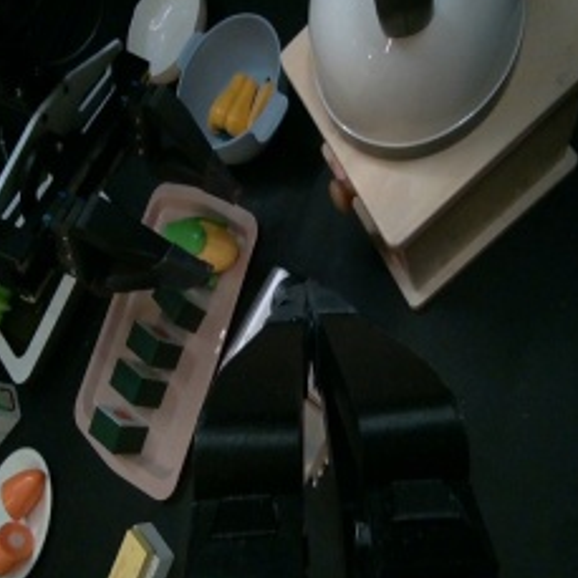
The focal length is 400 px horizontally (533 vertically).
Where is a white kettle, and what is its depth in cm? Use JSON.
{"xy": [415, 39], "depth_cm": 18.8}
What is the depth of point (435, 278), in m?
0.302
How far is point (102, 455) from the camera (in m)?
0.386
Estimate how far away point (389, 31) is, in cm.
18.4
